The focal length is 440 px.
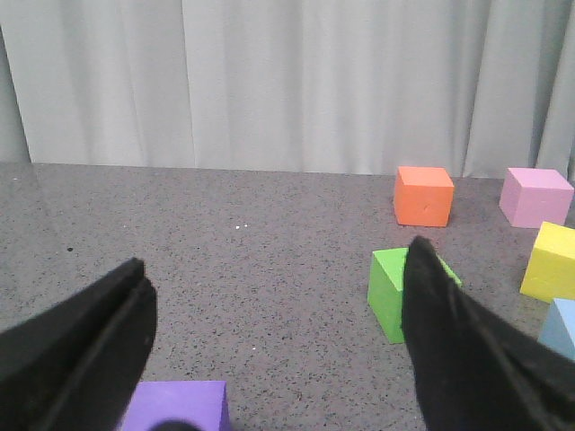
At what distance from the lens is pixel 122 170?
744 mm

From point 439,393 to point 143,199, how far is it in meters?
0.611

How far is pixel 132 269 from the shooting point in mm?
96

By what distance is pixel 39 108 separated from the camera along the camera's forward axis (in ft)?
2.390

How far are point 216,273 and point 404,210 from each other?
0.256m

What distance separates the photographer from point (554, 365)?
7.0cm

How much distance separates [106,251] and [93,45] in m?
0.340

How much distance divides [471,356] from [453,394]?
0.011 metres

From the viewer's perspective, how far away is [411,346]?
0.348 feet

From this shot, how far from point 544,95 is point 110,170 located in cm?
69.3

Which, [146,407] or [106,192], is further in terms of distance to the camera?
[106,192]

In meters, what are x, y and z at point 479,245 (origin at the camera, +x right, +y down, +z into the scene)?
(0.236, 0.062, 0.547)

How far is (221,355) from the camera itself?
0.393 m

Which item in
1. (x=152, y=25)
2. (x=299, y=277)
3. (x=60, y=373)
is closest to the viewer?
(x=60, y=373)

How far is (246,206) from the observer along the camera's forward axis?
0.632 metres

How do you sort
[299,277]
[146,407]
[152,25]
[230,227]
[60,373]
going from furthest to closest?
[152,25] → [230,227] → [299,277] → [146,407] → [60,373]

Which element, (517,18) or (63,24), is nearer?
(517,18)

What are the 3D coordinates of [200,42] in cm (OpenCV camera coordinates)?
(-13.0, -22.8, 65.9)

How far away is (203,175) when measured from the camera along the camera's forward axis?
726 mm

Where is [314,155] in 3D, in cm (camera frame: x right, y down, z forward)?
(4.4, -6.6, 73.0)

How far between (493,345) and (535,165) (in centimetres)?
73.1

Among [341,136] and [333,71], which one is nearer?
[333,71]

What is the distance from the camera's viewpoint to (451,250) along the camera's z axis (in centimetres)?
53.7
